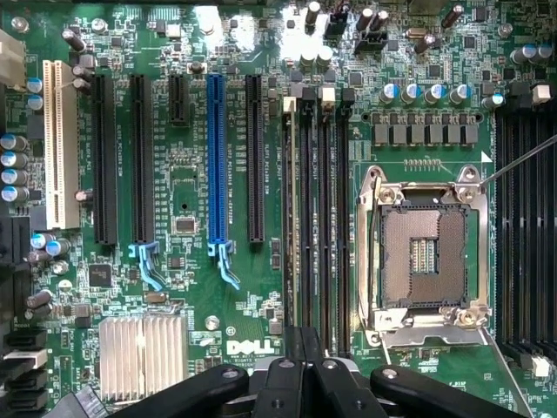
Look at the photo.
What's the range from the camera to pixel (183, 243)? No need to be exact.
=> I'd estimate 193 mm.
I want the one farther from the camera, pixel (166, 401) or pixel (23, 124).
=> The farther one is pixel (23, 124).
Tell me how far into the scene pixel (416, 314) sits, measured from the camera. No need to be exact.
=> The depth is 196 mm.
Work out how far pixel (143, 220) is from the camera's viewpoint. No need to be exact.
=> Pixel (143, 220) sits about 186 mm away.
